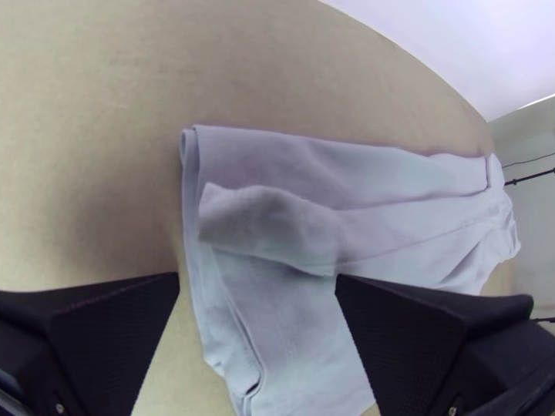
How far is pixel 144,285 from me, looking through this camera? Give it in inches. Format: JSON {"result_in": 2.9}
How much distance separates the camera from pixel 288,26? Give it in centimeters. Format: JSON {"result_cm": 18.5}
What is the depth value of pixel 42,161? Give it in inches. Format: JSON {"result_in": 3.3}
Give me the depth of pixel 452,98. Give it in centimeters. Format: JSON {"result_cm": 40.6}
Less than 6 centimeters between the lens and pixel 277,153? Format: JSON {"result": false}
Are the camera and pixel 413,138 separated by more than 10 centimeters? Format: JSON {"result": true}
